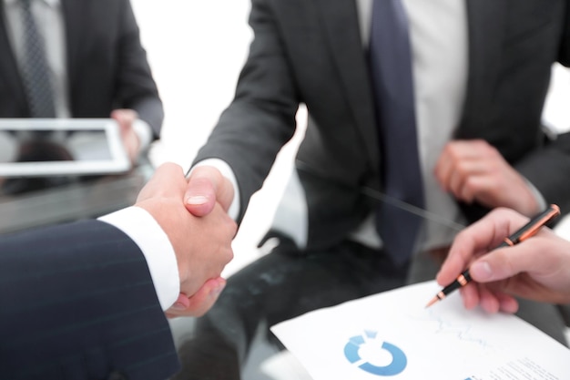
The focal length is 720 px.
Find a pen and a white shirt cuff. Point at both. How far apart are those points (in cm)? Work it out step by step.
Pen: pixel (505, 242), depth ≈ 55.2 cm
White shirt cuff: pixel (150, 250), depth ≈ 50.3 cm
Offset in the image plane ≈ 26.4 cm
Depth offset = 55.2 − 50.3 = 4.9 cm
Distance = √(offset in the image plane² + depth offset²) = √(26.4² + 4.9²) = 26.9 cm
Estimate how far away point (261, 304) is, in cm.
57.8
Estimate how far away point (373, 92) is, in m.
0.761
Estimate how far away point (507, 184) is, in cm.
71.1
